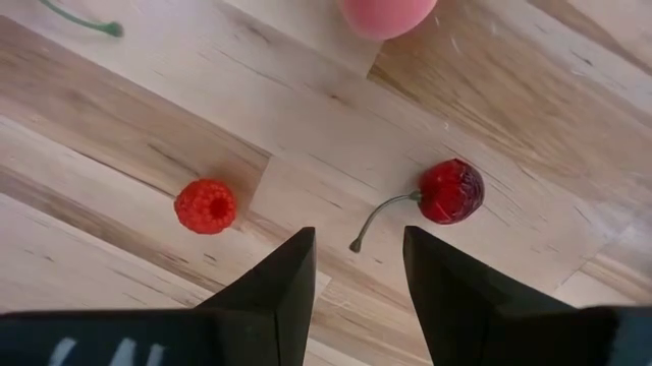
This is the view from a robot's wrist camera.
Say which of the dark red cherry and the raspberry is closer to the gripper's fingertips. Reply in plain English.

In the comparison of the dark red cherry and the raspberry, the gripper's nearest is the dark red cherry.

